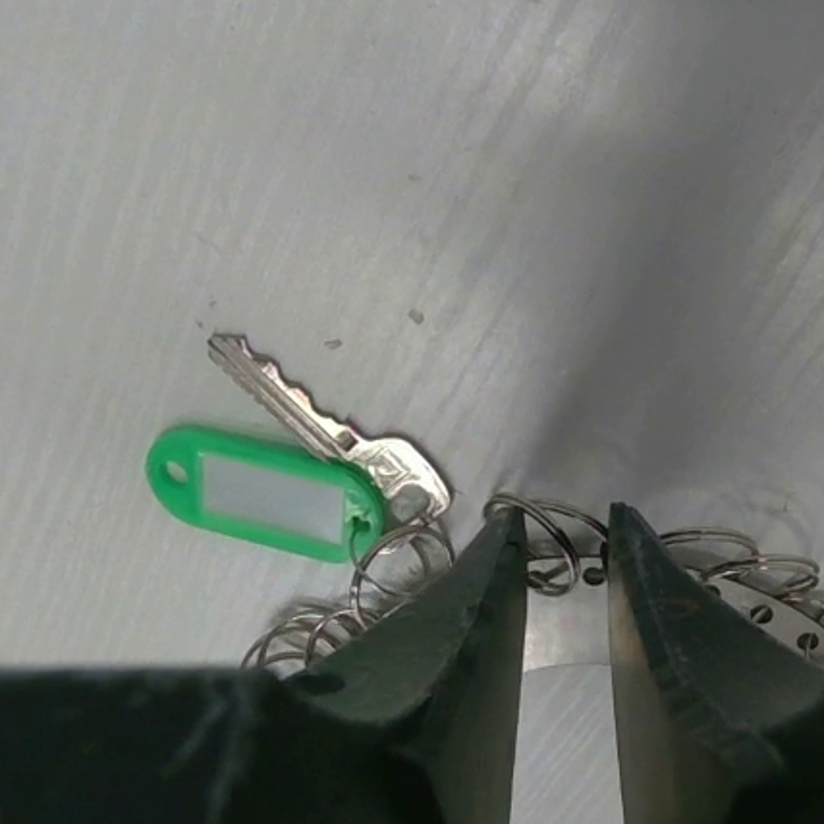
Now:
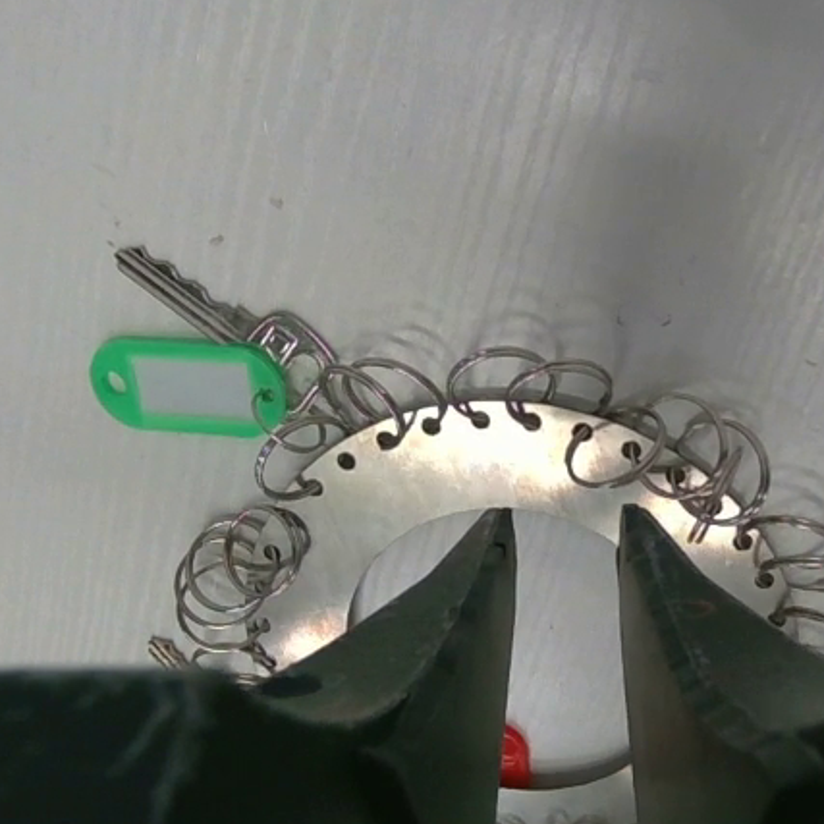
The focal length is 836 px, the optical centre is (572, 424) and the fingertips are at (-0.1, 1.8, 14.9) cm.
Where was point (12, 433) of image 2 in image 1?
[34, 500]
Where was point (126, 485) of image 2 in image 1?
[167, 578]
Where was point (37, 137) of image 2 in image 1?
[131, 191]
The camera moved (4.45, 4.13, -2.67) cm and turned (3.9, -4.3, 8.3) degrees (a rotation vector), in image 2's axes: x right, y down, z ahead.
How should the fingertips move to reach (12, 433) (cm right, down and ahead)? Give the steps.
In image 1: (34, 500)
Lens distortion: small
With the camera's turn undone = (34, 500) rotated by (-3.9, 4.3, -8.3) degrees = (133, 623)
Disparity in y = 623 - 433 = 190 px
Pixels from centre = 623 - 424 = 199 px
Depth = (focal length * move down - pixels from centre * move ahead) / disparity = (836 * 4.13 - 199 * (-2.67)) / 190 = (3452.68 - (-531.33)) / 190 = 3984.01 / 190 = 21.0 cm
Right of the camera ≈ -14.3 cm
Down from the camera ≈ 0.2 cm
From the fingertips = (right, down, depth) - fingertips = (-14.3, 0.2, 21.0) - (-0.1, 1.8, 14.9) = (-14.2, -1.6, 6.1) cm
Between the fingers? no
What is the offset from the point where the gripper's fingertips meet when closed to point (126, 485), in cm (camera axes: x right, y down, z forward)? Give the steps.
In image 1: (167, 578)
Lens distortion: small
With the camera's turn undone = (167, 578) rotated by (-3.9, 4.3, -8.3) degrees = (265, 684)
Disparity in y = 684 - 485 = 199 px
Pixels from centre = 684 - 424 = 260 px
Depth = (focal length * move down - pixels from centre * move ahead) / disparity = (836 * 4.13 - 260 * (-2.67)) / 199 = (3452.68 - (-694.2)) / 199 = 4146.88 / 199 = 20.8 cm
Right of the camera = (x - centre x) * depth / focal length = (126 - 572) * 20.8 / 836 = -11.1 cm
Down from the camera = (y - centre y) * depth / focal length = (485 - 424) * 20.8 / 836 = 1.5 cm
From the fingertips = (right, down, depth) - fingertips = (-11.1, 1.5, 20.8) - (-0.1, 1.8, 14.9) = (-11.0, -0.3, 5.9) cm
Between the fingers? no
